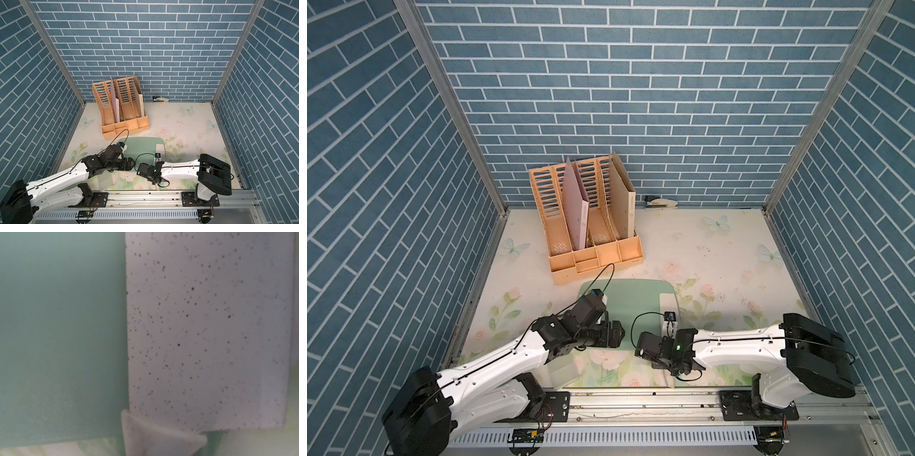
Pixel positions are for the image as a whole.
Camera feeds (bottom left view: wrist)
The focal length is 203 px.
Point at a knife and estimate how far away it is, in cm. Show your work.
Location: (206, 295)
Edges: (128, 344), (289, 346)
Apparent size = √((289 − 128)² + (346 − 344)²) = 161 px
Physical size ≈ 7.1 cm
Distance from the camera = focal length × physical size / apparent size = 203 × 7.1 / 161 = 9.0 cm
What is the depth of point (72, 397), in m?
0.09
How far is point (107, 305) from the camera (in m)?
0.09
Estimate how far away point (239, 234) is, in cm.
8.5
